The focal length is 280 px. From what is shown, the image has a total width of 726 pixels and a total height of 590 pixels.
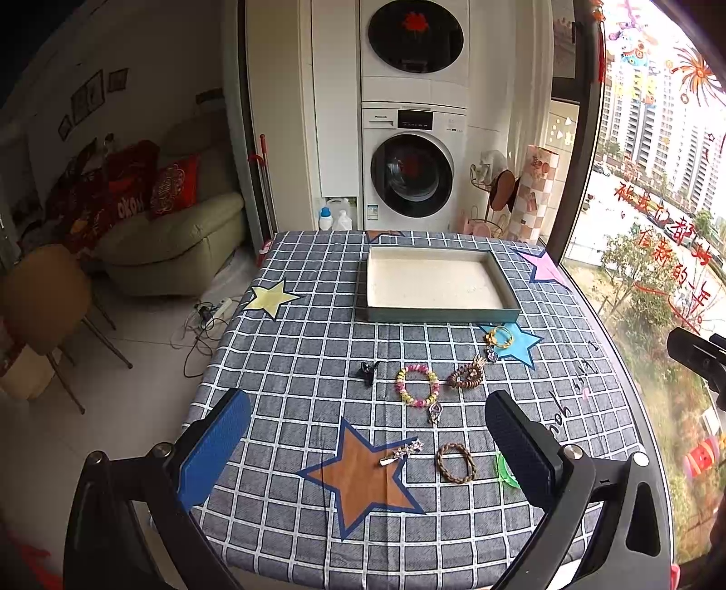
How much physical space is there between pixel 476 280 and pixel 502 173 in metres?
1.007

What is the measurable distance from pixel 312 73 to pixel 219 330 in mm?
1442

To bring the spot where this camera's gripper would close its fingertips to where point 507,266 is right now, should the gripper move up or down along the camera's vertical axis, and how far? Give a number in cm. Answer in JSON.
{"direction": "up", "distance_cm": 14.3}

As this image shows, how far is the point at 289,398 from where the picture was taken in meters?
0.383

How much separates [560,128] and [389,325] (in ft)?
5.148

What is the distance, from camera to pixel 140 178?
132.6cm

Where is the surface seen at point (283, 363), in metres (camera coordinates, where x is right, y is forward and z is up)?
(-0.131, 0.430, -0.086)

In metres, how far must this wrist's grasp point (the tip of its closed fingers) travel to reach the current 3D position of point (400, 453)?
0.241

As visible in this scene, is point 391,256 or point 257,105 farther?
point 257,105

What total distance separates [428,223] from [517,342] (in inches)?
54.75

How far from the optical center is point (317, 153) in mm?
1422

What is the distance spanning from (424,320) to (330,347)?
16.9 cm

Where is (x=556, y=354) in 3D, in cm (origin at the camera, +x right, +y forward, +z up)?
(34.8, 42.1, -8.1)

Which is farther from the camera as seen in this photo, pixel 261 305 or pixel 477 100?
pixel 477 100

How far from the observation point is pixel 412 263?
62.0 centimetres

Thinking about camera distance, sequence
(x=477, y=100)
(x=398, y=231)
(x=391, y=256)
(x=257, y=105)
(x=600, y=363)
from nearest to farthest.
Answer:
(x=600, y=363) → (x=391, y=256) → (x=398, y=231) → (x=257, y=105) → (x=477, y=100)

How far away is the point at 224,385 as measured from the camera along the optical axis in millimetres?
397

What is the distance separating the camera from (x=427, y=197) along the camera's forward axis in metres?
1.443

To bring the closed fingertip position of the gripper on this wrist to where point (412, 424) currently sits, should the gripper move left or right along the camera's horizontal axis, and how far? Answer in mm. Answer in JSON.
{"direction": "right", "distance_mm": 63}

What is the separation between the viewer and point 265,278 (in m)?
0.593

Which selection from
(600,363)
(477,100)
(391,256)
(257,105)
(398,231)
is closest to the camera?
(600,363)

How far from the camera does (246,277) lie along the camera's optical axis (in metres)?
1.541

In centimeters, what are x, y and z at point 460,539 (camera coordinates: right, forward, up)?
(11.1, 23.2, -26.8)

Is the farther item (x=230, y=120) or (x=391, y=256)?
(x=230, y=120)

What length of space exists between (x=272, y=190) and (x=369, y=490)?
136.5 cm

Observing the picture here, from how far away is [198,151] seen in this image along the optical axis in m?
1.311

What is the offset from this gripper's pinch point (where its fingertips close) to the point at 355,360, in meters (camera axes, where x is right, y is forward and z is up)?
(-0.015, 0.303, -0.044)
